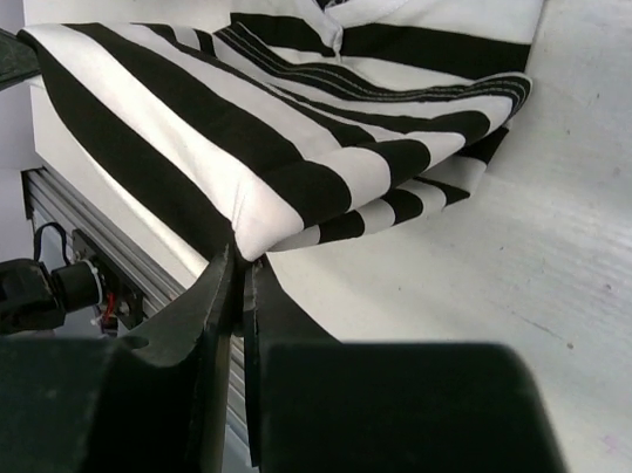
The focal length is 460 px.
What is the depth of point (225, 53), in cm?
31.3
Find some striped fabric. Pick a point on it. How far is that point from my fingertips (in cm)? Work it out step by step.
Where the fingertips would meet: pixel (243, 257), depth ≈ 14.9 cm
Striped fabric: pixel (300, 125), depth ≈ 17.6 cm
Forward = object depth − fingertip depth = 17.6 − 14.9 = 2.7 cm
Right of the fingertips ≈ 2.1 cm
Down from the fingertips ≈ -4.7 cm
Total distance = √(forward² + right² + down²) = √(2.7² + 2.1² + (-4.7)²) = 5.8 cm
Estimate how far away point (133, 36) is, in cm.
22.4
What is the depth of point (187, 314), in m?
0.089
